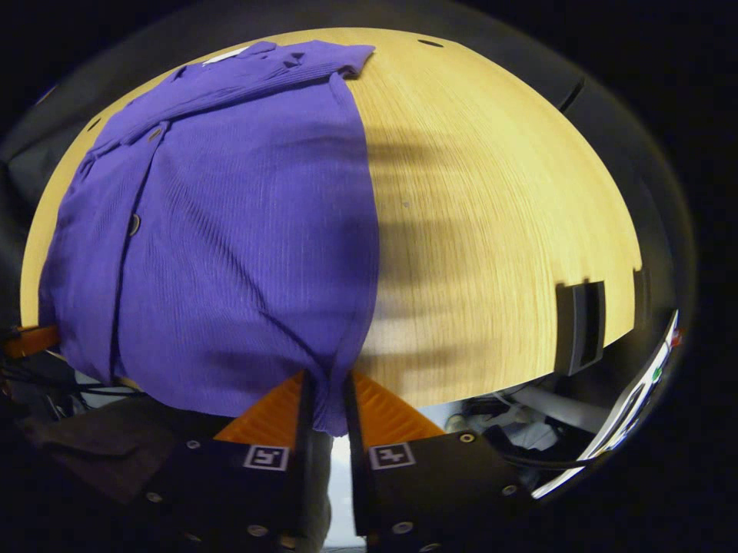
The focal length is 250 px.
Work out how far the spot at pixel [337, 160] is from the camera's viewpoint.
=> about 15.1 cm
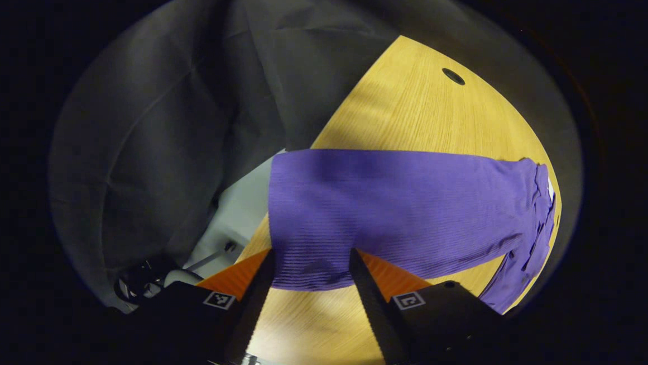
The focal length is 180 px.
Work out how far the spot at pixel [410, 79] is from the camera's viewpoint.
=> about 21.7 cm
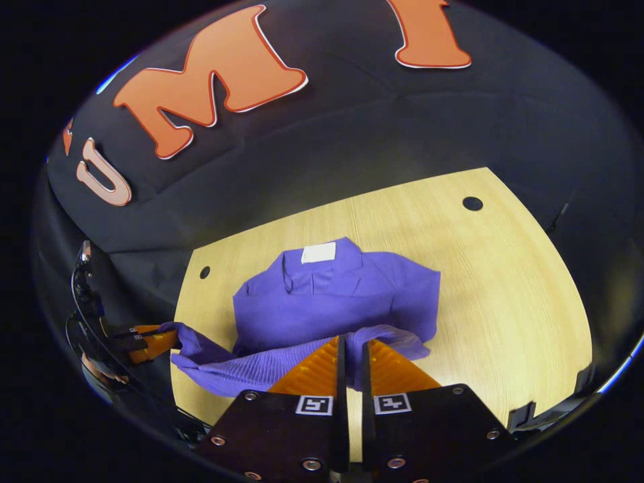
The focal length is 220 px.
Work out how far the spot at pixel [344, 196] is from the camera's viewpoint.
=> about 59.6 cm
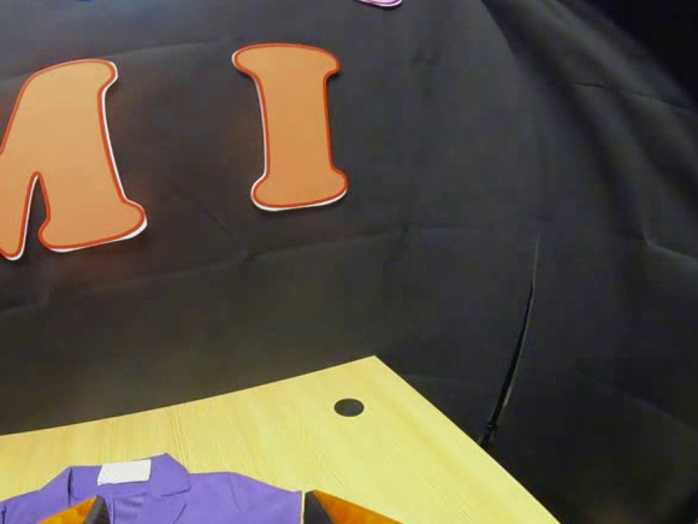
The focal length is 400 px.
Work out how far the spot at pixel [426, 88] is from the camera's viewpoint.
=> about 61.3 cm
